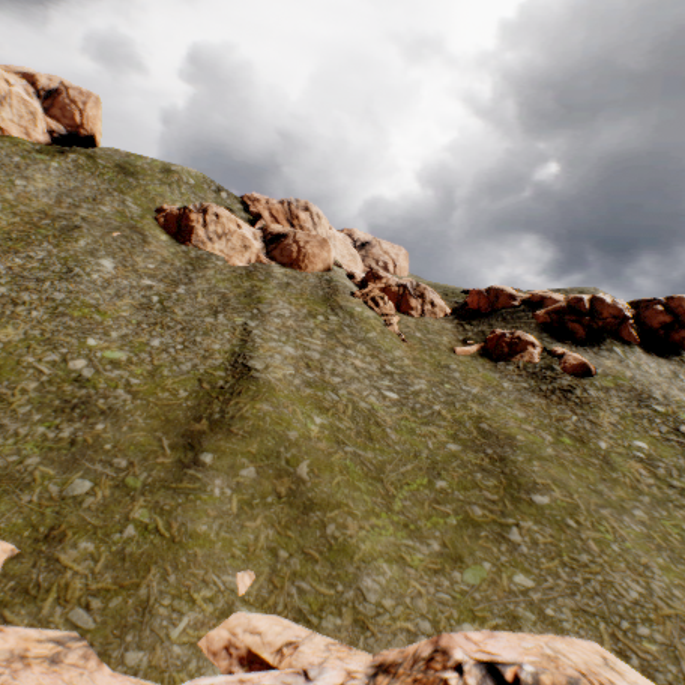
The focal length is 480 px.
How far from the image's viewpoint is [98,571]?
2236 cm

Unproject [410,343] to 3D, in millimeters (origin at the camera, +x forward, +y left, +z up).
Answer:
(54605, -7852, 146)

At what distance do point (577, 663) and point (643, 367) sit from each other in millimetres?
45680

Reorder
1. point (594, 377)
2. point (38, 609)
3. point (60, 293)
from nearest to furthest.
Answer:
1. point (38, 609)
2. point (60, 293)
3. point (594, 377)

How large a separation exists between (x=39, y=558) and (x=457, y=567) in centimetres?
1961

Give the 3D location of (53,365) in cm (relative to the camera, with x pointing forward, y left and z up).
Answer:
(3619, 2107, -150)

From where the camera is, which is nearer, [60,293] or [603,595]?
[603,595]

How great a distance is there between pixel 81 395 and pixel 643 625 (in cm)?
3475

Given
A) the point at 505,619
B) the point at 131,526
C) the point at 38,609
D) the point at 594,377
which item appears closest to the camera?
the point at 38,609

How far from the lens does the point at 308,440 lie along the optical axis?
3290 centimetres

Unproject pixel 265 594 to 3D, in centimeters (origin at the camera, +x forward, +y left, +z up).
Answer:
(2290, 339, -1105)

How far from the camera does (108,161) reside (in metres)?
76.0

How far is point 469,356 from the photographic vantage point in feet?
179

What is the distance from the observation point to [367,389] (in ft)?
139

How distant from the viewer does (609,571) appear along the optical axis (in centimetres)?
2623

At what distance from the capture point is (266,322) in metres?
48.1

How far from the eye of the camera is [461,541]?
1085 inches

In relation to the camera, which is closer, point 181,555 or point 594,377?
point 181,555

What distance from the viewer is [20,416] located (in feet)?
103

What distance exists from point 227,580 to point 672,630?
20567 millimetres

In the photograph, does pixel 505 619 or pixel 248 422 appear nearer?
pixel 505 619

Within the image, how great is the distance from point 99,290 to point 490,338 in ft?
139

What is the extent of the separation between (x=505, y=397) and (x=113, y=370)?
33728 mm
